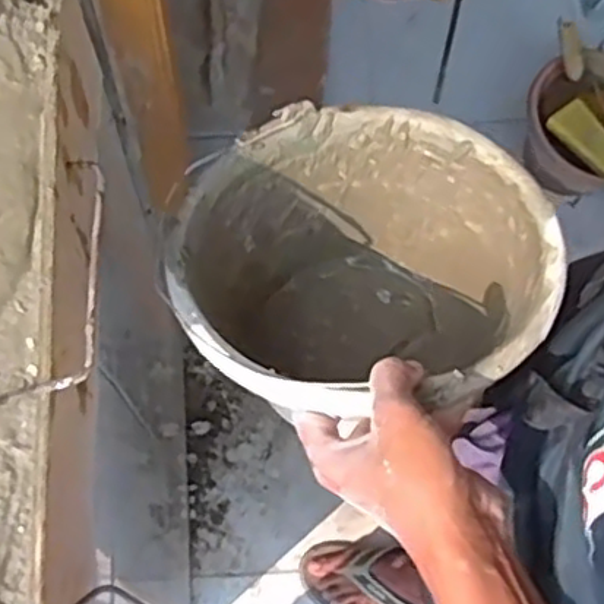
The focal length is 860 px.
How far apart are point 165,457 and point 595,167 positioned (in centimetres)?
87.2

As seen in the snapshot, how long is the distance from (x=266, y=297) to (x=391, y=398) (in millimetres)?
263

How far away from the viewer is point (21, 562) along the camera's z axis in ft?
1.396

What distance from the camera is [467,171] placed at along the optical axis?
647 millimetres

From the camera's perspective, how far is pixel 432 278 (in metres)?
0.724

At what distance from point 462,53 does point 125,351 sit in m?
0.800

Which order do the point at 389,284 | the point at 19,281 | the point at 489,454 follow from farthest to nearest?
the point at 389,284, the point at 489,454, the point at 19,281

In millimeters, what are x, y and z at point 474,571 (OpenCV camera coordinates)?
(84, 132, 429)

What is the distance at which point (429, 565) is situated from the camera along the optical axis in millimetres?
434

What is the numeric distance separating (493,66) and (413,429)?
1.260 m

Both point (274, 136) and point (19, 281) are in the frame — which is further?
point (274, 136)

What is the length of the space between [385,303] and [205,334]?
218mm

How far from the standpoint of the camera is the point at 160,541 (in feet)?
4.516

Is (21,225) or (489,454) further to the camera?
(489,454)

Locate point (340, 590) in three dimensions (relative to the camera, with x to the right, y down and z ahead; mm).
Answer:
(59, 458, 1368)

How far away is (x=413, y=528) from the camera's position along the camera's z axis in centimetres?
44.1

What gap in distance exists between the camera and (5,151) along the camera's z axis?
491 mm

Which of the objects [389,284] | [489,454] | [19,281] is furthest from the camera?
[389,284]

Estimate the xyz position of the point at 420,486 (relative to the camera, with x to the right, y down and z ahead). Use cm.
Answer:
(5.9, 9.4, 44.1)

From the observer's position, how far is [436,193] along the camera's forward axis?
2.232 ft

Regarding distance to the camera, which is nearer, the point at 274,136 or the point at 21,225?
the point at 21,225

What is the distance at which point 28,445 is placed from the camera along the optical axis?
44.3 centimetres

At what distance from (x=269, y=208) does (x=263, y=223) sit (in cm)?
1.3
